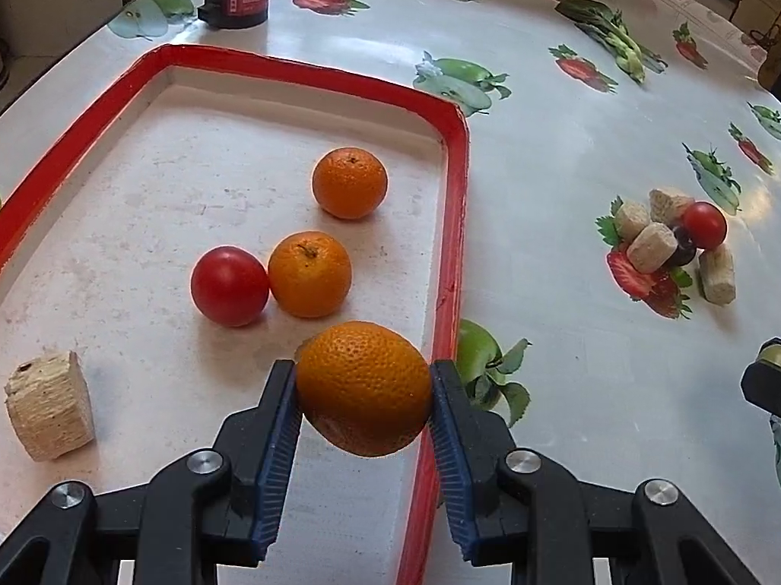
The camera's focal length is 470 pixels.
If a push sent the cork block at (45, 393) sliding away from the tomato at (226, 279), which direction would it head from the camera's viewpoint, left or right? left
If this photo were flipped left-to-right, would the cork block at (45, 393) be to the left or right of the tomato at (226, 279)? right
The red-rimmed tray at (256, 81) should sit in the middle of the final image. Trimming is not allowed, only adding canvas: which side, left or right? left
